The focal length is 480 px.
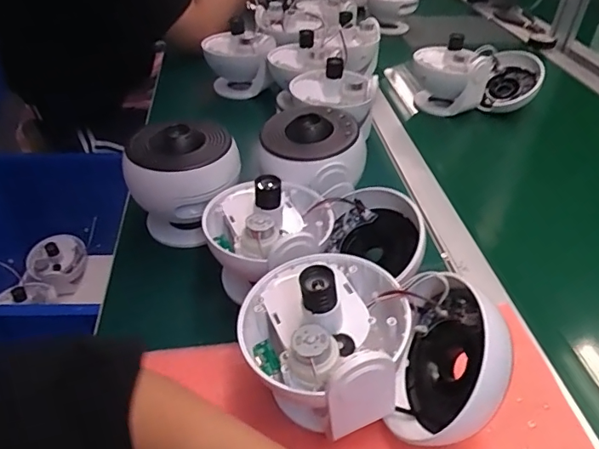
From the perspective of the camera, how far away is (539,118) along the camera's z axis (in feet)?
3.652

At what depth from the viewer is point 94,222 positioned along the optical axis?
1.025 meters

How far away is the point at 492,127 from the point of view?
44.62 inches

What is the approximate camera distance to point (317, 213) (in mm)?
461

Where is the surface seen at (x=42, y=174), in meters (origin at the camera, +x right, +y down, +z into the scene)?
(-0.515, -0.100, 0.962)

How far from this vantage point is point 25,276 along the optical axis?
994 mm

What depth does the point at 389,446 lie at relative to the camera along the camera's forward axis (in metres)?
0.336

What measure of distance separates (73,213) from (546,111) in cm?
107.1

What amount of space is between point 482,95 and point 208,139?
1.576ft

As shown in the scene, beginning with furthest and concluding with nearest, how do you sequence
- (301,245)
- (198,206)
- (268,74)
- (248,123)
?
(248,123), (268,74), (198,206), (301,245)

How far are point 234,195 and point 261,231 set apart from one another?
3.97 inches

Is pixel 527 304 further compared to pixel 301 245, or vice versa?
pixel 527 304

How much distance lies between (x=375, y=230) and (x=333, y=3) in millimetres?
591

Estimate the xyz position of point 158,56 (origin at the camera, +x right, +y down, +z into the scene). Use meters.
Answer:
(-0.300, -0.358, 1.024)

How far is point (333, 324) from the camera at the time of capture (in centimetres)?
32.6

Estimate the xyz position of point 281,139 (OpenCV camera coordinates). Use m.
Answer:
(-0.019, -0.088, 0.500)

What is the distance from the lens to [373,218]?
1.601ft

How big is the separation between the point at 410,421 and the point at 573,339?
1219 millimetres

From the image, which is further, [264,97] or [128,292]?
[264,97]

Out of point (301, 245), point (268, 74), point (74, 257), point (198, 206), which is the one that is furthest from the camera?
point (74, 257)

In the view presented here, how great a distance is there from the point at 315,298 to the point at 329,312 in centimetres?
2.1

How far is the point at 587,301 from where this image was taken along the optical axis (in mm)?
1312

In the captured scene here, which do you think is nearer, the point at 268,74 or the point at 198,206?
the point at 198,206
